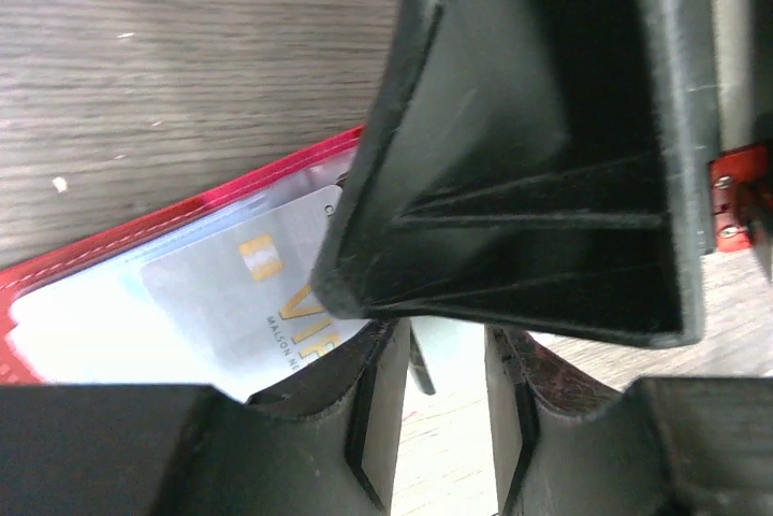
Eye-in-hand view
**In a list sorted by decreasing x-coordinate, would an object exactly at the image centre come before or after the whitish VIP card seen at (229, 285)? Answer in JSON.**
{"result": "before"}

**Fill the blank with left or right so the sentence is correct for the camera view: 'The gripper is not to the ___ of the whitish VIP card seen at (229, 285).'
Answer in JSON.**
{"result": "left"}

